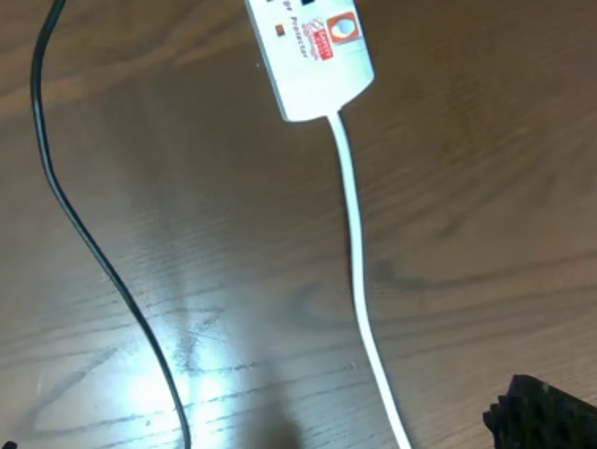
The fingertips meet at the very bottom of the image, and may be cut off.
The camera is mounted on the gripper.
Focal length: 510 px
1. Determine the left-right offset of the socket at x=308, y=30 from the fingertips. A rough figure will do. Tell me briefly.
Roughly 2 inches right.
2. tcp to the socket at x=308, y=30 along the approach axis, how far
A rough figure will do. Tell me briefly.
Roughly 11 inches ahead of the tips.
